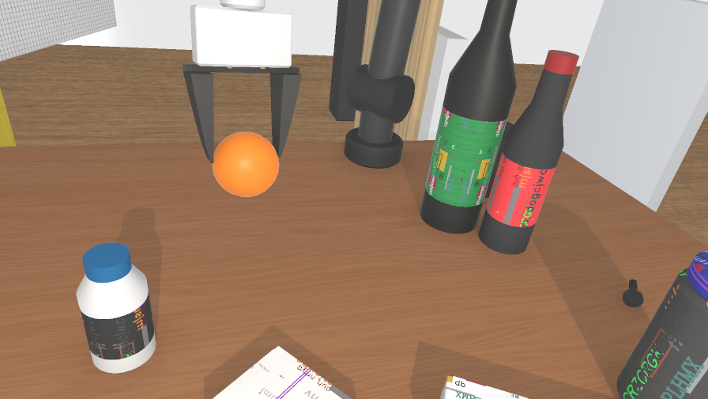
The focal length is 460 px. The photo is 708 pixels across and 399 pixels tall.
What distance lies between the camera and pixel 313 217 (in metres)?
0.582

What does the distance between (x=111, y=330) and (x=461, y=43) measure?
2031 mm

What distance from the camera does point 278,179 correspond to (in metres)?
0.657

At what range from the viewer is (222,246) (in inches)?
20.12

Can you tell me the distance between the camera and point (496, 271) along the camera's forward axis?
0.528 m

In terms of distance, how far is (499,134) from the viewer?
530mm

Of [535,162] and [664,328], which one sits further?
[535,162]

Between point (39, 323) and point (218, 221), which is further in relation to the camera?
point (218, 221)

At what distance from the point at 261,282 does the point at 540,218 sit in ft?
1.301

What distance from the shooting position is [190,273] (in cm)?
46.8

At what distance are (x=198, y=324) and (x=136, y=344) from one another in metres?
0.063

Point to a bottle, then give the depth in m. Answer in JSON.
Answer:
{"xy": [529, 161], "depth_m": 0.499}

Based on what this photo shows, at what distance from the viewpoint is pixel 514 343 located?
43.3 centimetres

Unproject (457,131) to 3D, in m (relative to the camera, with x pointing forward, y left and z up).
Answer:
(0.525, -0.117, 0.077)

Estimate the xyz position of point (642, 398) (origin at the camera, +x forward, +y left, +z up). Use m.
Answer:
(0.362, -0.225, -0.155)

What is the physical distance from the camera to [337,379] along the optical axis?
0.378 meters

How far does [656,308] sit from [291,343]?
1.293ft

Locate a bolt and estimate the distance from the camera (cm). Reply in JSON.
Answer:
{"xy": [633, 295], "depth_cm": 49.2}

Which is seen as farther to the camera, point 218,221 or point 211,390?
point 218,221
